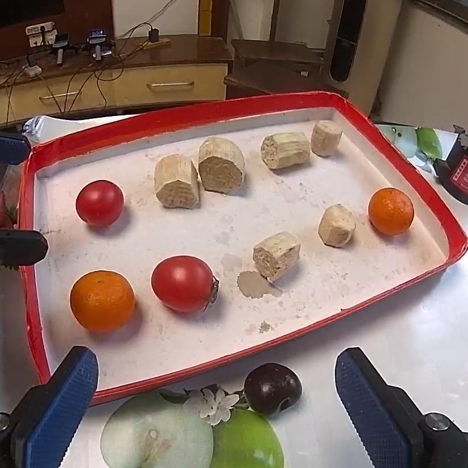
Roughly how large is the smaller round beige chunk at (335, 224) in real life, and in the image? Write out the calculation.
Actual span ≈ 2.4 cm
Edge pixels: (320, 219), (353, 232)
Span in pixels = √((353 - 320)² + (232 - 219)²) = 35 px
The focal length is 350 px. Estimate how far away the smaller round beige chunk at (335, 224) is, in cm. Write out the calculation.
Depth = focal length · actual span / span in pixels = 350 · 2.4 / 35 = 24.0 cm
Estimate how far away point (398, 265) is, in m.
0.231
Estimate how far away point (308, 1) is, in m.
1.599
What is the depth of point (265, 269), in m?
0.213
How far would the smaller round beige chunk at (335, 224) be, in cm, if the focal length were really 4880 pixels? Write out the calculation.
Depth = focal length · actual span / span in pixels = 4880 · 2.4 / 35 = 334.6 cm
